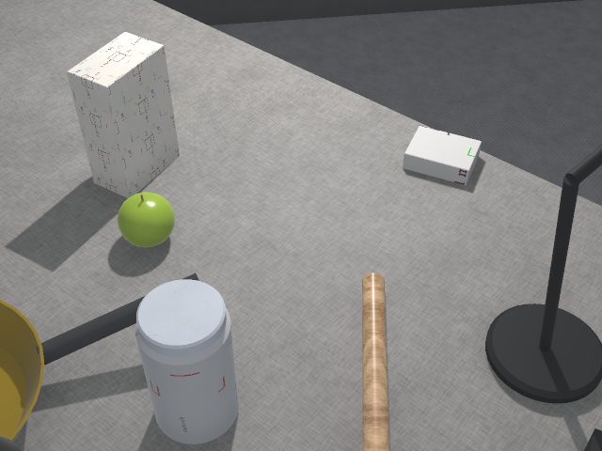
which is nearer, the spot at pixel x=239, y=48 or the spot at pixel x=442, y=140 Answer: The spot at pixel x=442, y=140.
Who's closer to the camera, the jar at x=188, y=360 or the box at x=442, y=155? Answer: The jar.
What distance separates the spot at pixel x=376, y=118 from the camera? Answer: 110.9 centimetres.
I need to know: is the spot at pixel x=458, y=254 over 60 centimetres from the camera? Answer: Yep.
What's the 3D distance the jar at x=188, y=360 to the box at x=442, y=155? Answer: 49.7 centimetres.
